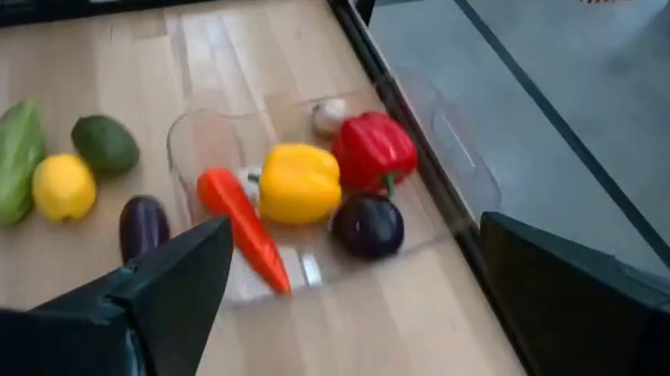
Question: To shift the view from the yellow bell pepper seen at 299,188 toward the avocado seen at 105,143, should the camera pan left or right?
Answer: Left.

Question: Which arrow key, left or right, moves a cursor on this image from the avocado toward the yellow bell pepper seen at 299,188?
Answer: Right.

